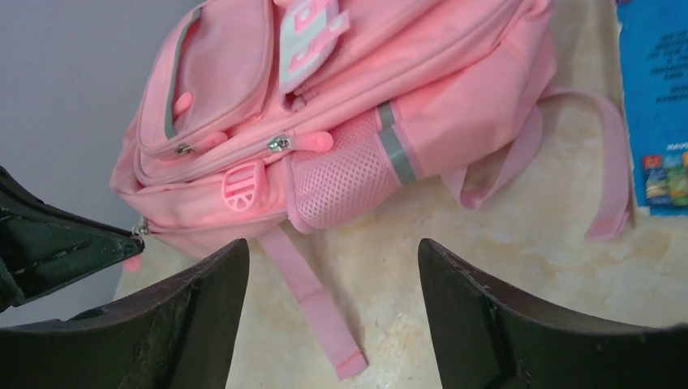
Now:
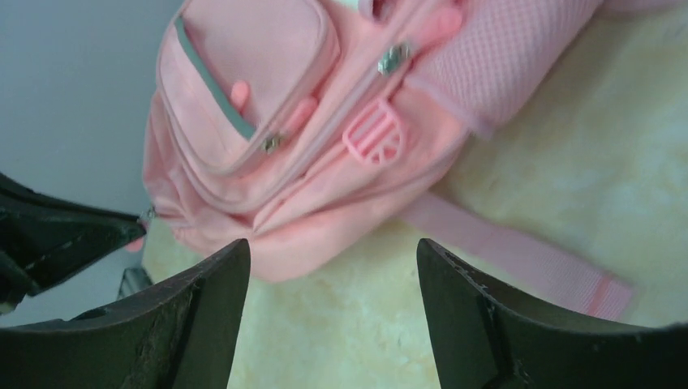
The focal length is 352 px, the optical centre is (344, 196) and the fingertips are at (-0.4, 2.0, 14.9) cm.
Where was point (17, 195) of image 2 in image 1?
[24, 201]
